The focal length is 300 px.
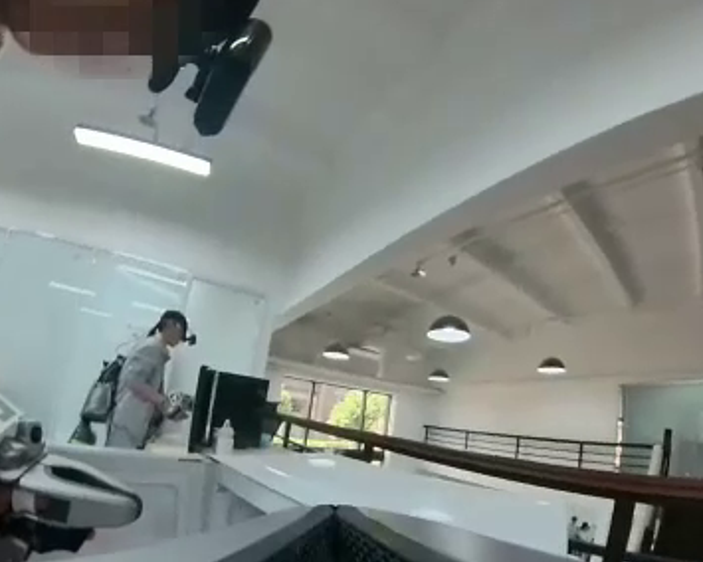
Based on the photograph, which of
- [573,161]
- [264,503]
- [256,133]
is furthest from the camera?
[256,133]

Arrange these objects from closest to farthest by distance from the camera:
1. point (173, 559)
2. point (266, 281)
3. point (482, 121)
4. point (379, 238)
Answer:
point (173, 559) < point (482, 121) < point (379, 238) < point (266, 281)

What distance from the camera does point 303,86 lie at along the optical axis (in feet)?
7.79

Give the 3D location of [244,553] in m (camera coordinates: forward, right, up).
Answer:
(0.052, -0.027, -0.066)

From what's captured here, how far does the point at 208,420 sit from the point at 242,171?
2.51 meters

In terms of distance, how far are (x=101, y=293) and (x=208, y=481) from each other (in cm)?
298.2

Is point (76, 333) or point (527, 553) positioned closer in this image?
point (527, 553)

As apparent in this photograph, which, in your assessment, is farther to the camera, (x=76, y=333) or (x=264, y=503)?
(x=76, y=333)

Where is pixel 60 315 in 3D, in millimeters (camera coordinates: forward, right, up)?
(2078, -2671, -159)

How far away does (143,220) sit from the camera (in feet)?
8.82

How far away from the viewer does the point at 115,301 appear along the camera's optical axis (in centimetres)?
242.4

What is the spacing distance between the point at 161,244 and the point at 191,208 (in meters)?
0.48

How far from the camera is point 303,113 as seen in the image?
262.8 centimetres

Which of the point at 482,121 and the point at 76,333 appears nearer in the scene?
the point at 482,121

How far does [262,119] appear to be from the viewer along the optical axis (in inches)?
104.74

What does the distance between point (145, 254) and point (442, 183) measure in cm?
271.9

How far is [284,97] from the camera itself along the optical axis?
8.136ft

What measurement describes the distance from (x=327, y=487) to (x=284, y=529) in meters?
0.28

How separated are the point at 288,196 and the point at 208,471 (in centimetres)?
332.5

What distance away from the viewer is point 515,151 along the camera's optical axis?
3.997 feet

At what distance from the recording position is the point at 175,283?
279.5 centimetres

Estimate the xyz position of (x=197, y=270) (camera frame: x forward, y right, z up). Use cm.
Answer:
(288.2, -156.6, 16.1)

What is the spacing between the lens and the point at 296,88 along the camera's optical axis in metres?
2.40
